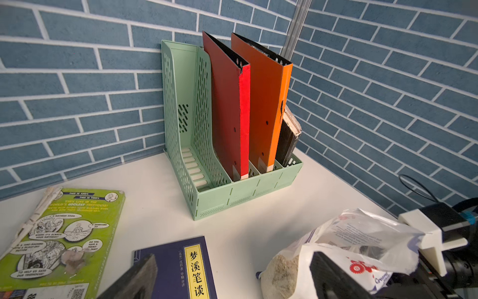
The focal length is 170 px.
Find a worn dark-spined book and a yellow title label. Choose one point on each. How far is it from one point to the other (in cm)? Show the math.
Worn dark-spined book: at (291, 129), depth: about 36.0 cm
Yellow title label: at (193, 254), depth: about 32.1 cm
Difference in the image plane: about 30.6 cm
Depth difference = 36.0 - 32.1 = 3.9 cm
Distance = sqrt(difference in the image plane^2 + depth difference^2) = sqrt(30.6^2 + 3.9^2) = 30.8 cm
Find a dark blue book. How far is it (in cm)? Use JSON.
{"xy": [185, 279], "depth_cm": 29.0}
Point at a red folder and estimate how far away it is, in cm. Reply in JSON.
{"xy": [229, 66], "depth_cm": 25.1}
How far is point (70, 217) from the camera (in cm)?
29.6
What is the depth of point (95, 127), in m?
0.38
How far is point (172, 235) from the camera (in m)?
0.34
